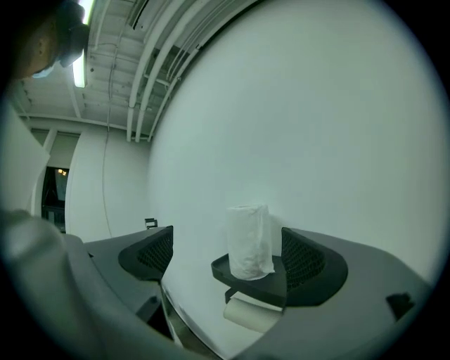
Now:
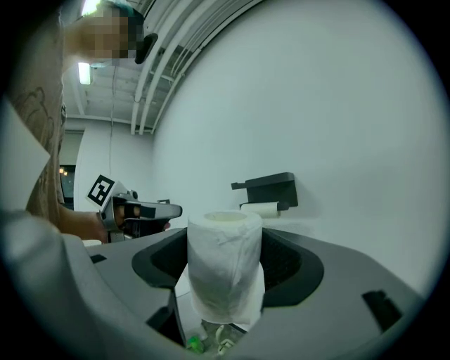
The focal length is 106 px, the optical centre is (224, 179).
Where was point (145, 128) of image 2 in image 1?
[142, 135]
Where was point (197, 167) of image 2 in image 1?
[181, 194]
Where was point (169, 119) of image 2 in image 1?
[162, 127]
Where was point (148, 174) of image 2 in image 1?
[143, 184]
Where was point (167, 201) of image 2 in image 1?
[155, 221]
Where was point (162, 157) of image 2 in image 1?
[154, 169]
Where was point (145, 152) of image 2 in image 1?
[141, 161]
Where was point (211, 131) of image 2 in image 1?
[197, 147]
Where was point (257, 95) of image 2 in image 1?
[266, 92]
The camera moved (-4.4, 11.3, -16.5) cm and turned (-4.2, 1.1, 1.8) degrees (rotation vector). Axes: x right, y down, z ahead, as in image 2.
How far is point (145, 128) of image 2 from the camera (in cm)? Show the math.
In image 1: (142, 135)
Lens distortion: too large to triangulate
Estimated depth ≈ 169.7 cm
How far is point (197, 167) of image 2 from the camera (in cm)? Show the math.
In image 1: (181, 194)
Lens distortion: small
Without the rotation = (181, 194) rotated by (4.2, -1.1, -1.8) degrees = (179, 188)
Shift in y = 188 - 167 = 21 px
Pixels from centre = 188 - 179 = 9 px
Depth = (focal length * move down - pixels from centre * move ahead) / shift = (106 * 11.3 - 9 * (-16.5)) / 21 = (1197.8 - (-148.5)) / 21 = 1346.3 / 21 = 64.1 cm
